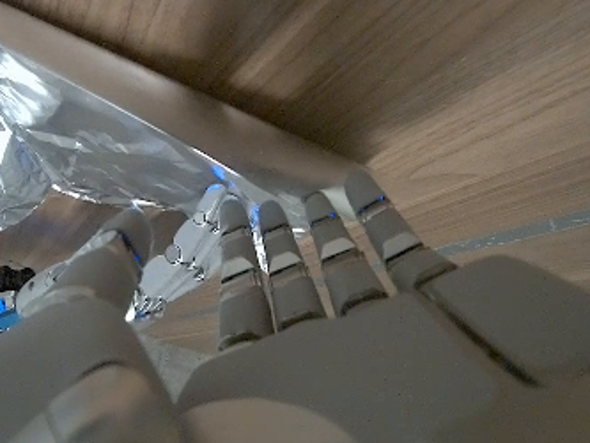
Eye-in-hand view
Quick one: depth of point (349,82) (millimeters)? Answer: Depth: 205 millimeters.
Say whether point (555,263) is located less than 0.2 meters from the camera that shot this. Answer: no
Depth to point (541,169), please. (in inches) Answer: It's about 9.8 inches away.
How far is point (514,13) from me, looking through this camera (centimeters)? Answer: Maybe 16.9 centimeters.
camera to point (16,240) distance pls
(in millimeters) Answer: The camera is 462 millimeters from point (16,240).
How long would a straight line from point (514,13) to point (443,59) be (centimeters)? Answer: 3.0 centimeters
